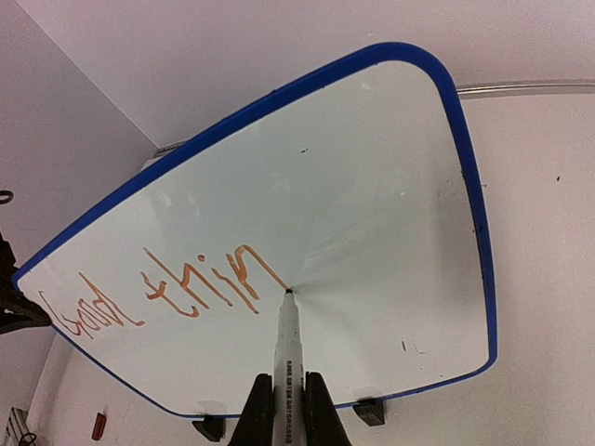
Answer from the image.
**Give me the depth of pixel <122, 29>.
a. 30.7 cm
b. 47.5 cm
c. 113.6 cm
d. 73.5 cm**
b. 47.5 cm

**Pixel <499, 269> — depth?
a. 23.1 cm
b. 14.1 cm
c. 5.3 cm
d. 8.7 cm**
a. 23.1 cm

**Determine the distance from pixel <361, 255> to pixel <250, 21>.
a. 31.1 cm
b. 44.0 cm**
b. 44.0 cm

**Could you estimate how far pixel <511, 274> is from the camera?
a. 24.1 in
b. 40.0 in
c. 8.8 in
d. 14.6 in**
c. 8.8 in

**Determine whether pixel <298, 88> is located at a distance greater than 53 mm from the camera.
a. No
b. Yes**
b. Yes

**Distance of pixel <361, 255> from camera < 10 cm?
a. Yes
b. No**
b. No

